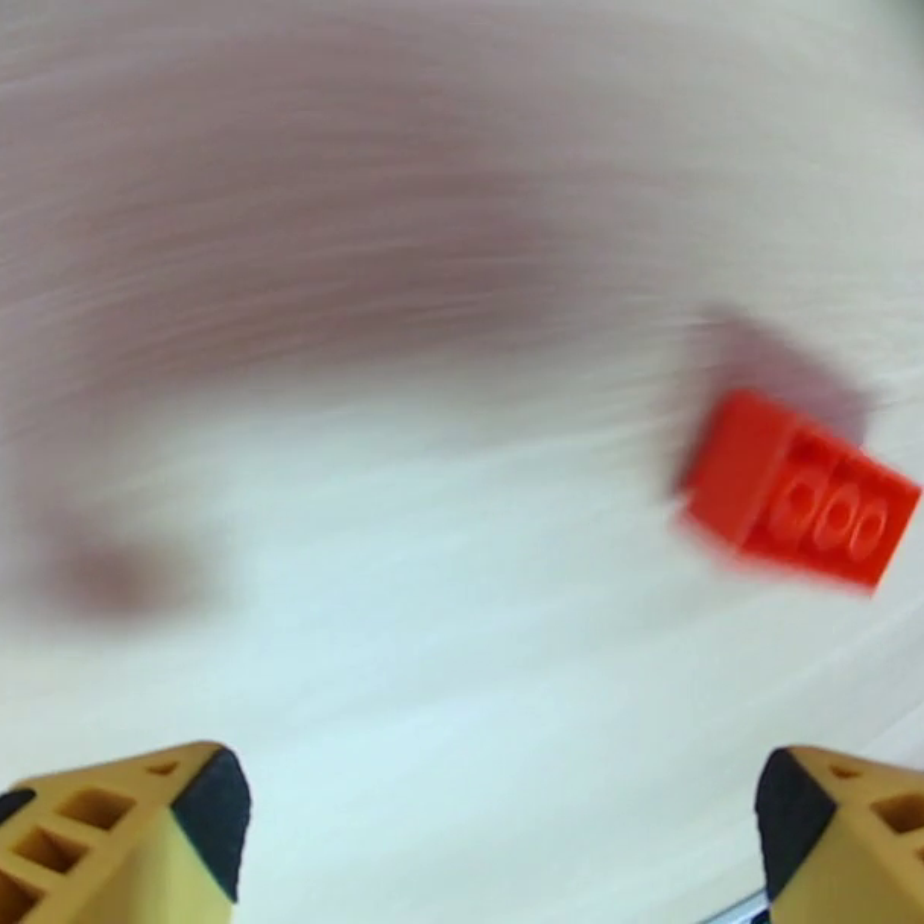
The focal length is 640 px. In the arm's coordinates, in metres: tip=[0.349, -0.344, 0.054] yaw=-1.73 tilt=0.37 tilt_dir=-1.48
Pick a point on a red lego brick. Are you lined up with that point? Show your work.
Red lego brick: at (789, 496)
Going straight down, the gripper lands at: (429, 635)
Error right in the image ≈ 0.071 m
Error up in the image ≈ 0.030 m
Image right, in the arm's axes = (cos(yaw), sin(yaw)) = (cos(-1.73), sin(-1.73)) = (-0.159, -0.987)
Image up, in the arm's axes = (-sin(yaw), cos(yaw)) = (0.987, -0.159)
Move = error right · image right + error up · image up = 0.071 · (-0.159, -0.987) + 0.030 · (0.987, -0.159) = (0.018, -0.075) m
Goal = tip + move = (0.349, -0.344) + (0.018, -0.075) = (0.367, -0.419) m
Length of the move = √(0.018² + (-0.075)²) = 0.077 m
Lined up (within 0.02 m)? 0.077 ≥ 0.02, so no
